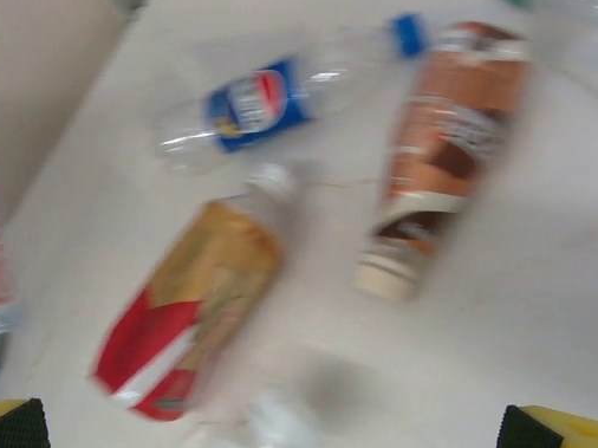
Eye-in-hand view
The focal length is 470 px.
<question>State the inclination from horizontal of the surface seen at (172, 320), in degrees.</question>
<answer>21</answer>
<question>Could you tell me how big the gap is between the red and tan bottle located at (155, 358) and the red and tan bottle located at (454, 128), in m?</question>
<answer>0.059</answer>
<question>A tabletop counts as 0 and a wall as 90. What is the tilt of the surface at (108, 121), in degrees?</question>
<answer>0</answer>
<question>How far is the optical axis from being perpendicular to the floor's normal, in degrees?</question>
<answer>49</answer>
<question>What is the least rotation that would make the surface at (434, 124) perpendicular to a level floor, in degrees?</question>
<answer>78</answer>
